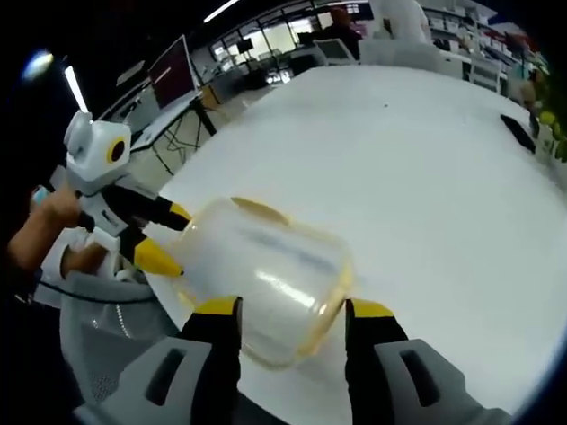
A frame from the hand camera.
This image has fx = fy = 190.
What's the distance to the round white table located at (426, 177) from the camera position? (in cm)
21cm

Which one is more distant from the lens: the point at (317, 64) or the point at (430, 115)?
the point at (317, 64)

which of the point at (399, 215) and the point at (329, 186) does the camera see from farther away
the point at (329, 186)

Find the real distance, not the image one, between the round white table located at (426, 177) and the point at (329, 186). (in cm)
15cm

